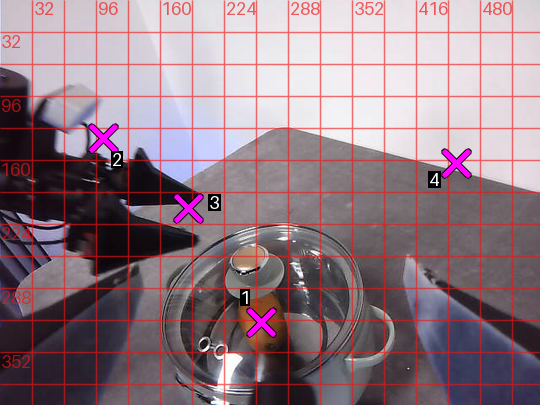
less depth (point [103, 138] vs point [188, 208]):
point [188, 208]
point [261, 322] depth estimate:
0.46 metres
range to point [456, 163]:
0.77 metres
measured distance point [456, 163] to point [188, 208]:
0.58 metres
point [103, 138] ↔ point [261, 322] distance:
1.18 metres
